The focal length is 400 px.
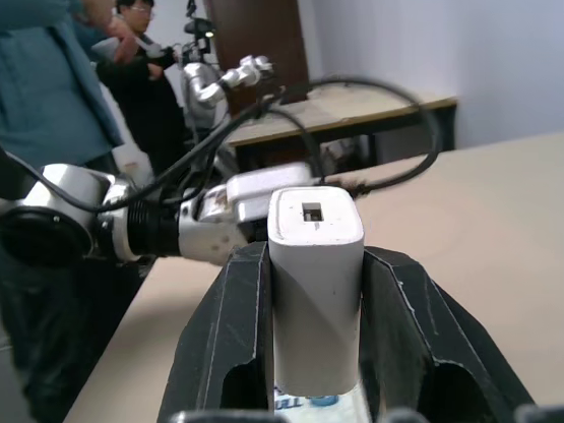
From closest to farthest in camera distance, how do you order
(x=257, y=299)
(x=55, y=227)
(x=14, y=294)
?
(x=257, y=299) → (x=55, y=227) → (x=14, y=294)

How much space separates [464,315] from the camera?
0.067 m

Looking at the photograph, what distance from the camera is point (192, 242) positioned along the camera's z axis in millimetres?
318

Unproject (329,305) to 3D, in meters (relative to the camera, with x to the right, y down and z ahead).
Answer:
(0.011, 0.022, 0.093)

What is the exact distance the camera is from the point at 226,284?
0.246ft

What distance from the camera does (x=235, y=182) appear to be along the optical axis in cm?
24.2

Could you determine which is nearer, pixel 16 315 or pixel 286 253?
pixel 286 253

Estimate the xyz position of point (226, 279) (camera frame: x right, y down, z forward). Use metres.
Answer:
(-0.011, 0.013, 0.077)

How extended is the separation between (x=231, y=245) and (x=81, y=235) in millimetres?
114

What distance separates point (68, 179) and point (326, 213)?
28.0 centimetres

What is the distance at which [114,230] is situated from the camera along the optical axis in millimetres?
312

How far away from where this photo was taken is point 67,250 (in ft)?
1.008

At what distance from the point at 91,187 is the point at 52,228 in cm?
4.5

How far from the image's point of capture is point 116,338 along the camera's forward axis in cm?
36.6

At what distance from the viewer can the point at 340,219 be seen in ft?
0.311

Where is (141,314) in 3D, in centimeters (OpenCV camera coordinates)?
(-14.0, 10.3, 39.9)

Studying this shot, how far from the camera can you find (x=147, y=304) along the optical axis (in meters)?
0.415

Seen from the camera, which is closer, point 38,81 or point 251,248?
point 251,248

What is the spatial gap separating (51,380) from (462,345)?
1002 millimetres

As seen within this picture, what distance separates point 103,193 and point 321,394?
279mm

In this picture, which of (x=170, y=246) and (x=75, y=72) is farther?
(x=75, y=72)

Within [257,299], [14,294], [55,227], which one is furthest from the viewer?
[14,294]

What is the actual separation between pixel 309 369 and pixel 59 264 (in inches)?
11.14
